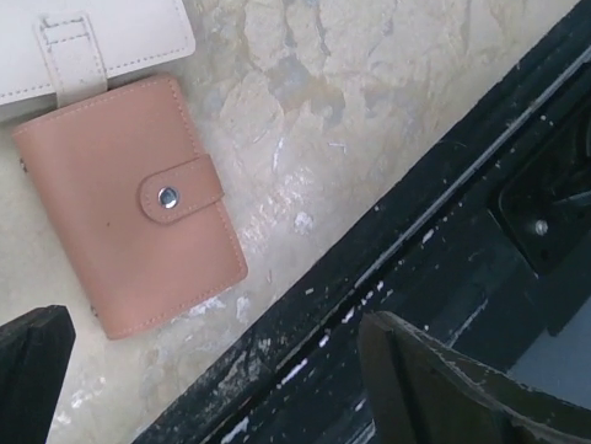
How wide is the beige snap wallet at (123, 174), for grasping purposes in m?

0.075

